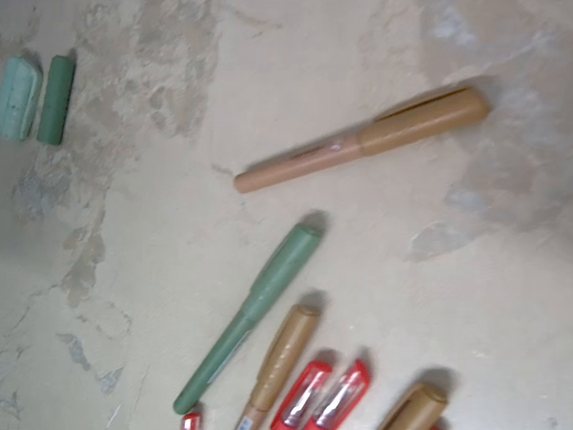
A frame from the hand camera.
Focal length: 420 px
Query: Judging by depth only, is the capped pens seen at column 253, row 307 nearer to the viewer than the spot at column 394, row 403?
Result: nope
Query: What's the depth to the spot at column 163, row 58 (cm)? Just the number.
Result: 29.2
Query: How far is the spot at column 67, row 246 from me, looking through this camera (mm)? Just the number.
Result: 349
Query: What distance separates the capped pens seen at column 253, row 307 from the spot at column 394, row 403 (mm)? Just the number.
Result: 85
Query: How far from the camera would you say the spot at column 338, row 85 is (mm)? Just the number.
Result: 212
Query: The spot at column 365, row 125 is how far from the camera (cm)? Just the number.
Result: 20.1
